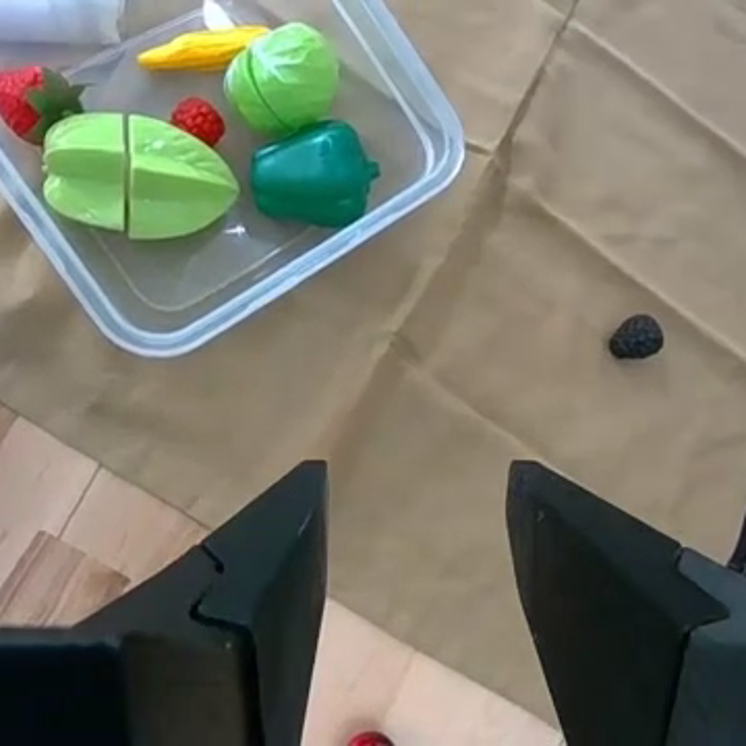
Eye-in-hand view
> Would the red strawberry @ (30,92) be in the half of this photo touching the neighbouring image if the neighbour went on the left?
yes
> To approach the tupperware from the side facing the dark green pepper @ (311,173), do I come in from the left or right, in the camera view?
right
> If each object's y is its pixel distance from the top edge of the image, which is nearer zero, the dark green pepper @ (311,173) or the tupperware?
the dark green pepper
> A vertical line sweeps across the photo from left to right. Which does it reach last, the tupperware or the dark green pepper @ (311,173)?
the dark green pepper
